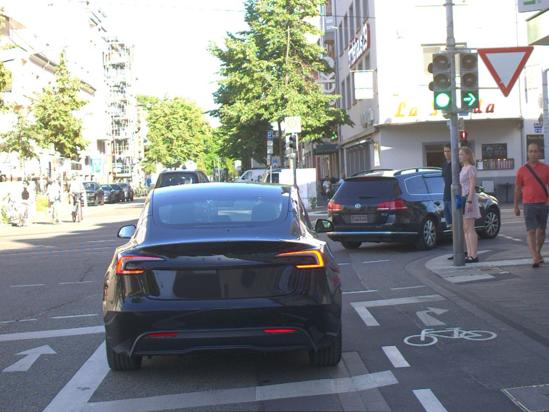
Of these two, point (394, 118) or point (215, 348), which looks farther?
point (394, 118)

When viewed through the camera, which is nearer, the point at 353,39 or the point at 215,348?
the point at 215,348

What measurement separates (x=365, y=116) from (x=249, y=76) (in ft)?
29.9

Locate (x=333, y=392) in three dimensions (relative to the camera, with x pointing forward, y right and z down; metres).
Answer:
(8.34, 0.42, 1.32)

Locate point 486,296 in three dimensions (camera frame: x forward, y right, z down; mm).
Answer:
(13132, 2374, 1005)

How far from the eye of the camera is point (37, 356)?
10305 mm

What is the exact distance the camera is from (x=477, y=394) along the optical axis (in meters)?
8.00

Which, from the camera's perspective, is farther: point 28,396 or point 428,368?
point 428,368

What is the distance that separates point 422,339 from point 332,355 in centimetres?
218

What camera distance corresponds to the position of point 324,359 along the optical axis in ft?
28.0

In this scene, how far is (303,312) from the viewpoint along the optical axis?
8.24 m

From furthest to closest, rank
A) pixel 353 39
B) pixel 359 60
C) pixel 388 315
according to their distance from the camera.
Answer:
1. pixel 353 39
2. pixel 359 60
3. pixel 388 315

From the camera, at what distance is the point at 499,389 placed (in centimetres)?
812

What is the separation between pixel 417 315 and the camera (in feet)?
39.4

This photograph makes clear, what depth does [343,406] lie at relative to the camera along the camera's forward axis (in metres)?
7.89

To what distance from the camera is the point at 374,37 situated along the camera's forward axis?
49634mm

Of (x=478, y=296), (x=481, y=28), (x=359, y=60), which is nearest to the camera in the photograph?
(x=478, y=296)

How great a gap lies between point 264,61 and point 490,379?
136ft

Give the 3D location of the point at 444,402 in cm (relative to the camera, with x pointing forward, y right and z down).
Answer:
(786, 114, 130)

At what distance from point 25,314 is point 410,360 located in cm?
557

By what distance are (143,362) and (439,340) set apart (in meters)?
3.19

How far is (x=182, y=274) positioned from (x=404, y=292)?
6528 mm

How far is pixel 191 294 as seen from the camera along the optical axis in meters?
8.03
